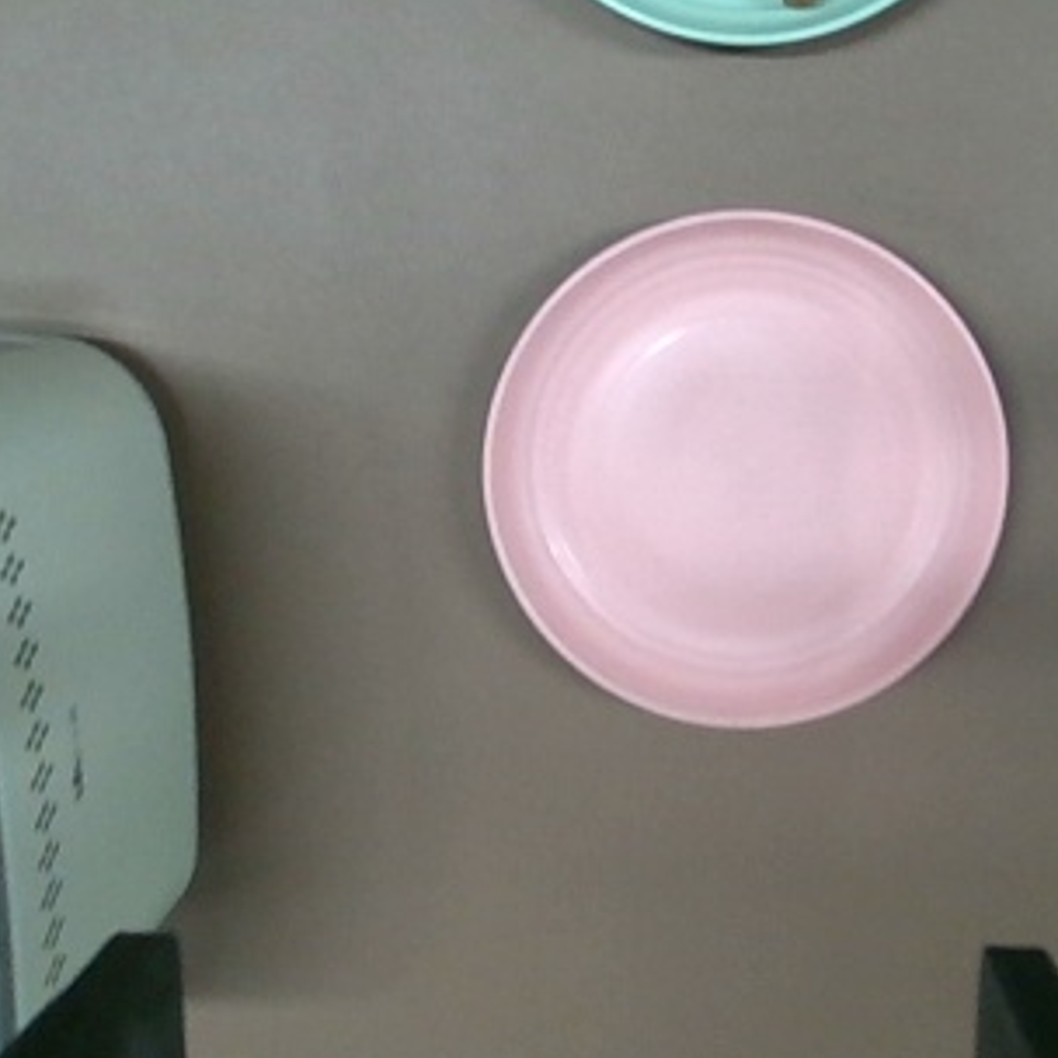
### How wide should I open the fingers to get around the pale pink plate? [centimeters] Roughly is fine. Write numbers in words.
twenty centimetres

